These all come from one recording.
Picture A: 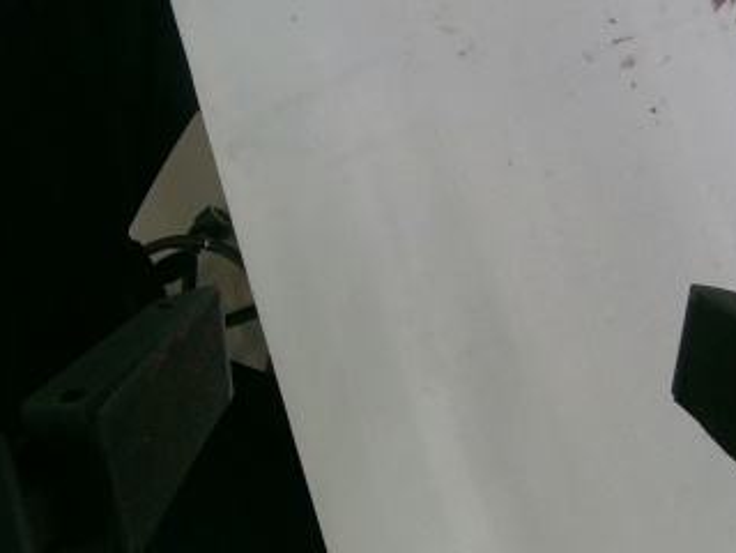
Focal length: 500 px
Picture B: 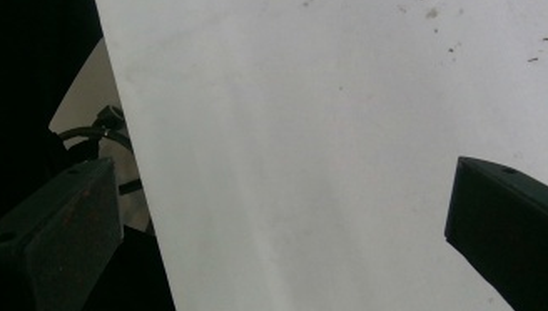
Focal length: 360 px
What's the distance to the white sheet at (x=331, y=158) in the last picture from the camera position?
20.4 cm
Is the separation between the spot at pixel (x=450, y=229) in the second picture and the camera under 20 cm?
yes
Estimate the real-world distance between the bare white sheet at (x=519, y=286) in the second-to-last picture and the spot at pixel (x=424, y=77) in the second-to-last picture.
10.0 cm
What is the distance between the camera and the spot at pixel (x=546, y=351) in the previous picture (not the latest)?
20.3 cm
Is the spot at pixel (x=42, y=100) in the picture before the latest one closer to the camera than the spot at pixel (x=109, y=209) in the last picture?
no
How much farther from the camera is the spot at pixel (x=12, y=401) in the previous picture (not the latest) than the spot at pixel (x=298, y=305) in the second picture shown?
10.0 cm
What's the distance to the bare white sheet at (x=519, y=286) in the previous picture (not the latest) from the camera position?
20.7 cm
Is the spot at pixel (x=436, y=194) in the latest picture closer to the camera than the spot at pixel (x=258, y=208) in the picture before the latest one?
yes
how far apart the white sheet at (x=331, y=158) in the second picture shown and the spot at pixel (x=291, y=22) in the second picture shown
8.1 cm
